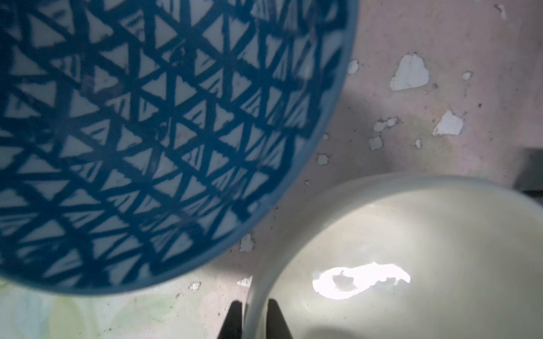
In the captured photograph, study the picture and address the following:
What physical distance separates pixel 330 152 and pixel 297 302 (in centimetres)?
8.3

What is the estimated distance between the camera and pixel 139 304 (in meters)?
0.122

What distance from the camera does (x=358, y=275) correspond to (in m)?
0.126

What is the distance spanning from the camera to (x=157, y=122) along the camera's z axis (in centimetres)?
8.9

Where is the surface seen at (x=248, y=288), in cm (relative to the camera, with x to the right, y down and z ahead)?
(-1.4, 6.8, 12.7)

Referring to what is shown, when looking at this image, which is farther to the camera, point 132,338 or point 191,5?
point 132,338

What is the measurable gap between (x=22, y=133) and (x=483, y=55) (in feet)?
0.688

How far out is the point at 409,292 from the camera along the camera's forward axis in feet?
0.397

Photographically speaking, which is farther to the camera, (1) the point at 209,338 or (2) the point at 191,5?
(1) the point at 209,338

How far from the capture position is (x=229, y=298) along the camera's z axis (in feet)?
0.415

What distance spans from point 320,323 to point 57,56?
0.566 ft

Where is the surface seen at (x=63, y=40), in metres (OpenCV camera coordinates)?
(-0.079, -0.046, 0.078)

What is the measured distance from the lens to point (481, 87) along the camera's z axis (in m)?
0.129

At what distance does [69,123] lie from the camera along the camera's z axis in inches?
3.07

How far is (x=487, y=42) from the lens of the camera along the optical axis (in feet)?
0.415

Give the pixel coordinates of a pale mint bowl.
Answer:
(417, 242)

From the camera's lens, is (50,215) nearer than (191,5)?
Yes

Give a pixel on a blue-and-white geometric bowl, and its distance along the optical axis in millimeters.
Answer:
[120, 126], 86 millimeters
